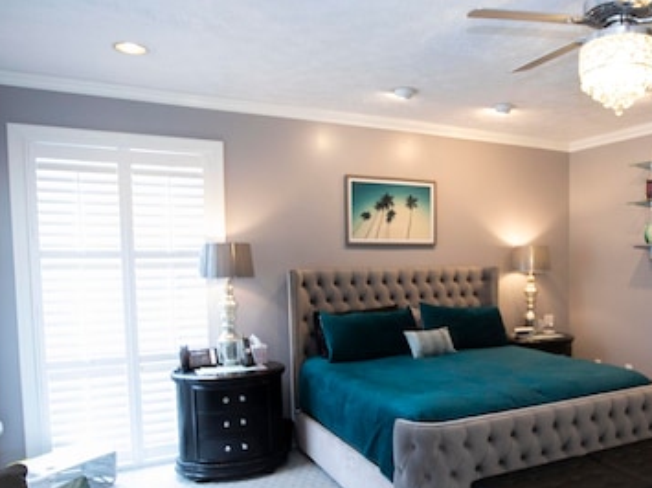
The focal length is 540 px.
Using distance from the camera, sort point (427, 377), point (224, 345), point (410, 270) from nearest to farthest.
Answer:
point (427, 377) < point (224, 345) < point (410, 270)

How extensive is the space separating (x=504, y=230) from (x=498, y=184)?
0.45 metres

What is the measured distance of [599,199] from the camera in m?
5.04

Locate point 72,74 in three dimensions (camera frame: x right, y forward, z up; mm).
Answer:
(-1572, 3960, 1062)

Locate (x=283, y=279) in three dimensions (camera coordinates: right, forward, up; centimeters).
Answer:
(-31, 446, -30)

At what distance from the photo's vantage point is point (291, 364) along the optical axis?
4.40m

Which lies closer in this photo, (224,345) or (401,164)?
(224,345)

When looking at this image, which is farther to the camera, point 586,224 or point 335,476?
point 586,224

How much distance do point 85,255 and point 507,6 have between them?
313 cm

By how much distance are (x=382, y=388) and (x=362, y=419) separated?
0.22m

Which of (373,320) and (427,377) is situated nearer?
(427,377)

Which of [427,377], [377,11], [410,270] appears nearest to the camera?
[377,11]

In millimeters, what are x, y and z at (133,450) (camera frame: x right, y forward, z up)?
(-1361, 4081, -1515)

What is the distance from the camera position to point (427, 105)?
428cm

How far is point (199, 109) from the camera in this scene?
434cm

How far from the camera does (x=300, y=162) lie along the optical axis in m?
4.53

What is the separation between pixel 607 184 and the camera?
4973 mm

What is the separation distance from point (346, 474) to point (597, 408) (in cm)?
159

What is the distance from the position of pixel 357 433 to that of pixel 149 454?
6.05 ft

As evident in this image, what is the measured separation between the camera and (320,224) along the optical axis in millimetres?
4572

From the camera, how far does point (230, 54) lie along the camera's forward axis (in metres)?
3.42

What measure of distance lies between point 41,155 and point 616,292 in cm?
482

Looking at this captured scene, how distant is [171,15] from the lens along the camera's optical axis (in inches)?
116
